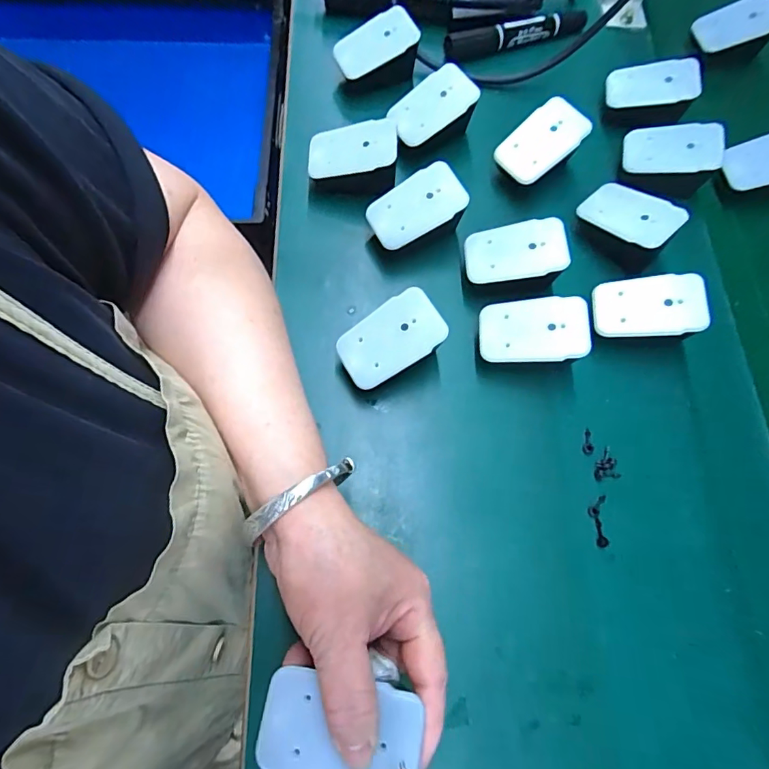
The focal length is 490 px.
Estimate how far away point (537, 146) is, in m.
0.37
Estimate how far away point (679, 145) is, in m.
0.38
